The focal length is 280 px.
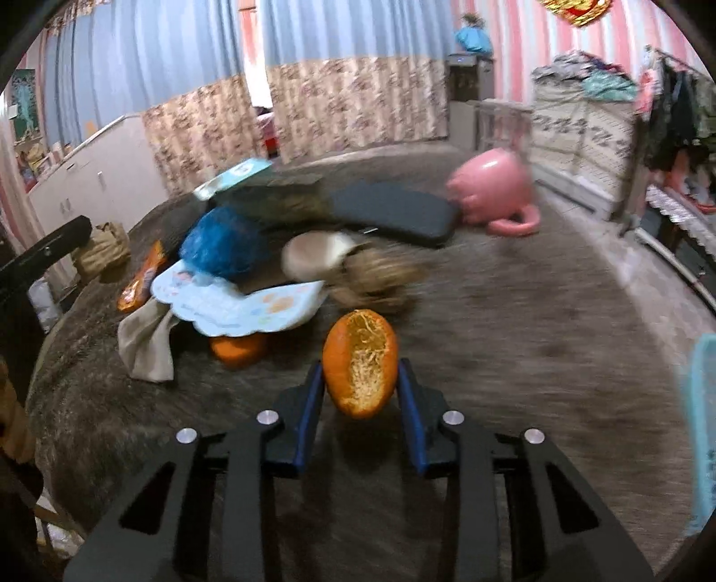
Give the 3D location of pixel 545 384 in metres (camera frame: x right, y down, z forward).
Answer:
(0.114, 0.055, 0.134)

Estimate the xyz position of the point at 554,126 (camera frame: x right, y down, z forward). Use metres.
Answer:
(1.320, -1.134, 1.259)

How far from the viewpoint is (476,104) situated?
1.905 metres

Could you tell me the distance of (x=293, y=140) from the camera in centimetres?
208.9

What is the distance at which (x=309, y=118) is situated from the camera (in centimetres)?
202.3

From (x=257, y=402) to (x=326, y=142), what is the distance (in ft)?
8.361

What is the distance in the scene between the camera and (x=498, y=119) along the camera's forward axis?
1.938 meters

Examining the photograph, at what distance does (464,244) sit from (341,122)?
2.459 m

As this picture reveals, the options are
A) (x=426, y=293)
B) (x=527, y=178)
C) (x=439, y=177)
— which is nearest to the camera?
(x=426, y=293)

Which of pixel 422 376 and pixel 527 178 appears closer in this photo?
pixel 422 376

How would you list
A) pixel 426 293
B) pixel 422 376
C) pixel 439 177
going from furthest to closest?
pixel 439 177 → pixel 426 293 → pixel 422 376

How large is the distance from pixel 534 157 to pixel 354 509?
2244 mm

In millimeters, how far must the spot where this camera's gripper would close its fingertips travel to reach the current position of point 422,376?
47

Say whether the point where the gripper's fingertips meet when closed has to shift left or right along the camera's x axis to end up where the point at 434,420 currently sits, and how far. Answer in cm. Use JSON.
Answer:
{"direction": "right", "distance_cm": 2.2}

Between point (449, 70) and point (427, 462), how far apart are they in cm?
306.6

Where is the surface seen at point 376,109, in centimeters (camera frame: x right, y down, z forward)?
(16.0, -173.6, 218.4)

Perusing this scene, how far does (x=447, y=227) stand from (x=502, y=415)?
0.179m

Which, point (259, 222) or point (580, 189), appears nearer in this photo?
point (259, 222)

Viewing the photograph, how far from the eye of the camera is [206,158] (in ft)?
5.942

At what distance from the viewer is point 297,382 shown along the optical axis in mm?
163

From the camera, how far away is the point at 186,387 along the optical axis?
161mm

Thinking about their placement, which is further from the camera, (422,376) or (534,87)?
(534,87)

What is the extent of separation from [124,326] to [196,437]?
19.0 cm

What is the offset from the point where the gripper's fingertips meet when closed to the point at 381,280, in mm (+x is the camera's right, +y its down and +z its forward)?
(13, -45, 46)

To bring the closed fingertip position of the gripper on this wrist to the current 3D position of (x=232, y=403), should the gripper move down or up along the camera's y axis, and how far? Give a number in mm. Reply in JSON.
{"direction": "down", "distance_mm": 33}

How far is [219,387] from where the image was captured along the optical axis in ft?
0.529

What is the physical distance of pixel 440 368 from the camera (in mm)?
159
